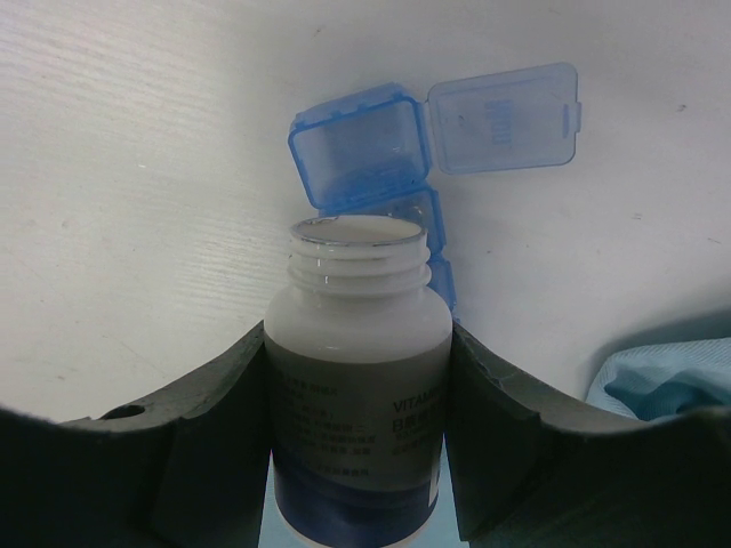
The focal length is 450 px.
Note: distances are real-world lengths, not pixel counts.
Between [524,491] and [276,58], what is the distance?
5.06 inches

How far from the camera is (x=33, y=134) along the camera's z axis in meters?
0.14

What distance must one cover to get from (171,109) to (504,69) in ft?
0.35

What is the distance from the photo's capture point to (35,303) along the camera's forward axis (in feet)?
0.57

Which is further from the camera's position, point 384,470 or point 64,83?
point 64,83

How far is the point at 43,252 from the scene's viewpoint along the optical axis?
162 mm

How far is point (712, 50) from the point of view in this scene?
0.477 ft

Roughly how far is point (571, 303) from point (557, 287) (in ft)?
0.04

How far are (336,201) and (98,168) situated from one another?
80mm

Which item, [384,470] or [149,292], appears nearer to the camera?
[384,470]

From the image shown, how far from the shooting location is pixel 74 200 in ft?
0.50

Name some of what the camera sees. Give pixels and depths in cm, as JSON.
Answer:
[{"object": "white plastic bottle", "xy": [356, 344], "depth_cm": 9.7}, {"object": "pill organiser strip", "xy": [377, 154], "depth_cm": 13.3}]

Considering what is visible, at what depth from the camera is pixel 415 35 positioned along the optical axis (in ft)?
0.44

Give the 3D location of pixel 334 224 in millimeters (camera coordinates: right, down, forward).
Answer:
(-8, -13, 117)

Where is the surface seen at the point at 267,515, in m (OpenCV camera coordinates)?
(-0.052, 0.129, 0.238)

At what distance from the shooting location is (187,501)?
0.07m

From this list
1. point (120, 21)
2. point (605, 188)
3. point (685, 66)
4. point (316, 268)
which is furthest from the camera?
point (605, 188)

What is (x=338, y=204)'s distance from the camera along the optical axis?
5.54 inches
